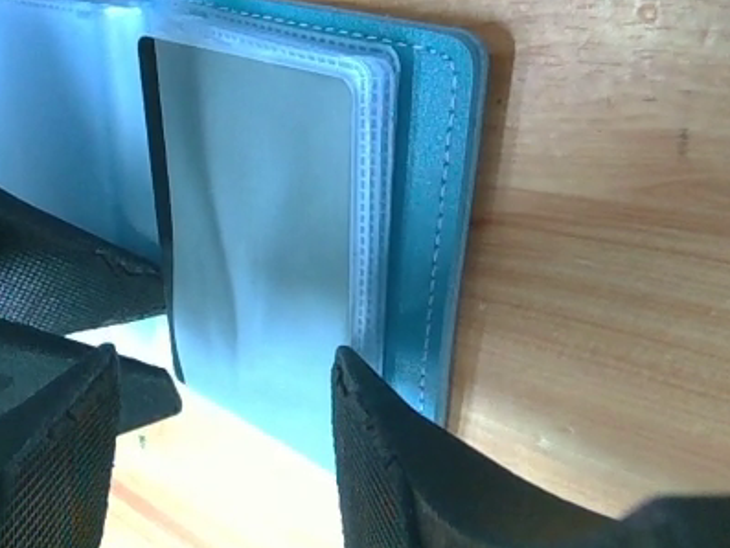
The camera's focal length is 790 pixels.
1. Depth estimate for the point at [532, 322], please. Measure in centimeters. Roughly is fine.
14
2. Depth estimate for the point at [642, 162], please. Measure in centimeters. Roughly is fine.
12
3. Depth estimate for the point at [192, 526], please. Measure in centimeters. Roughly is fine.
24
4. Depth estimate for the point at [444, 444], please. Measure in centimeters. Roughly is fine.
10
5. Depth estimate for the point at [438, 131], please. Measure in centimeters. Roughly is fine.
13
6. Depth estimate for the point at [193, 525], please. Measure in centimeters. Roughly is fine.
24
